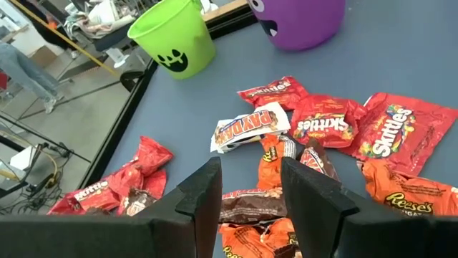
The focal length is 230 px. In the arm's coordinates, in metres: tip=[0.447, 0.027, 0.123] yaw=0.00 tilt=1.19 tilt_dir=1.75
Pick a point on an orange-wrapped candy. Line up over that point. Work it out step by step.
Orange-wrapped candy: at (420, 196)
Where the gripper would land: (307, 254)
Gap right in the picture ≈ 0.090 m
Gap up in the picture ≈ 0.021 m
Picture right, in the arm's axes = (cos(yaw), sin(yaw)) = (cos(0.00), sin(0.00)) = (1.000, 0.000)
Picture up, in the arm's axes = (-sin(yaw), cos(yaw)) = (0.000, 1.000)
Move = gap right * picture right + gap up * picture up = 0.090 * (1.000, 0.000) + 0.021 * (0.000, 1.000) = (0.090, 0.021) m
Target = tip + move = (0.447, 0.027) + (0.090, 0.021) = (0.537, 0.048) m
Distance to move = sqrt(0.090^2 + 0.021^2) = 0.092 m
Lined up already (within 0.02 m)? 0.092 >= 0.02, so no
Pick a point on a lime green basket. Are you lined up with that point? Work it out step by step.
Lime green basket: at (169, 31)
Where the gripper would land: (307, 254)
Gap right in the picture ≈ -0.127 m
Gap up in the picture ≈ 0.328 m
Picture right, in the arm's axes = (cos(yaw), sin(yaw)) = (cos(0.00), sin(0.00)) = (1.000, 0.000)
Picture up, in the arm's axes = (-sin(yaw), cos(yaw)) = (0.000, 1.000)
Move = gap right * picture right + gap up * picture up = -0.127 * (1.000, 0.000) + 0.328 * (0.000, 1.000) = (-0.127, 0.328) m
Target = tip + move = (0.447, 0.027) + (-0.127, 0.328) = (0.320, 0.355) m
Distance to move = sqrt((-0.127)^2 + 0.328^2) = 0.352 m
Lined up (within 0.02 m)? 0.352 >= 0.02, so no
